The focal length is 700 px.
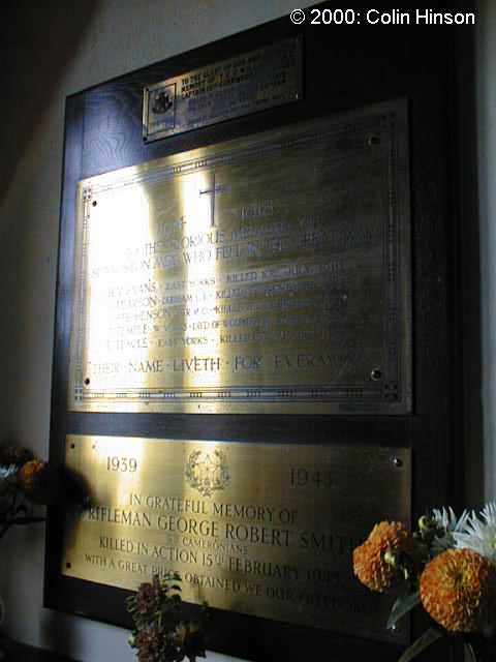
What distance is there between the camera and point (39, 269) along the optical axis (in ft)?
6.79

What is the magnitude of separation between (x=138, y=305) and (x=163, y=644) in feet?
2.58

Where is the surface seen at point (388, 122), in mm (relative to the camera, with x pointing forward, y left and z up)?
(1407, -280, 417)

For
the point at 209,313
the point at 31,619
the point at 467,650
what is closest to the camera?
the point at 467,650

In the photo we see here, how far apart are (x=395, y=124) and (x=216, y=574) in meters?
1.02

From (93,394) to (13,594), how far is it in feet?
2.13

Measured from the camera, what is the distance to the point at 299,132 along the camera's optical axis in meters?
1.53

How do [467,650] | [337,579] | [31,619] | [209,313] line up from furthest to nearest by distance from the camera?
[31,619] → [209,313] → [337,579] → [467,650]

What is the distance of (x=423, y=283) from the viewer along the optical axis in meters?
1.32

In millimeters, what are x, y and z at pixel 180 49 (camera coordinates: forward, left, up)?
(1827, 176, 732)

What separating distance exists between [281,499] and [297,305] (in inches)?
15.9

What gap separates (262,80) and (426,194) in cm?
51

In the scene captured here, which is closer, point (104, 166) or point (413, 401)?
point (413, 401)

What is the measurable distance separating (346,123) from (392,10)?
24 cm

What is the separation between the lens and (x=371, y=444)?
136 cm

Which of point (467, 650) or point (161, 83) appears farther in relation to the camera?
point (161, 83)

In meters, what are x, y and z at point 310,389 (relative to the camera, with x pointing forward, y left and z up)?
(1.45, -0.13, -0.12)

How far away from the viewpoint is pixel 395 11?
1.42 metres

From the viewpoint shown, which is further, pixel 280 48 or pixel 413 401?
pixel 280 48

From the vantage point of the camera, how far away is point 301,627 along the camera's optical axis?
4.59ft

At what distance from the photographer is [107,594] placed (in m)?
1.72

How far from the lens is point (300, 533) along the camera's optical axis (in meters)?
1.43

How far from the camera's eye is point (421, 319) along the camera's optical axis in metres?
1.32
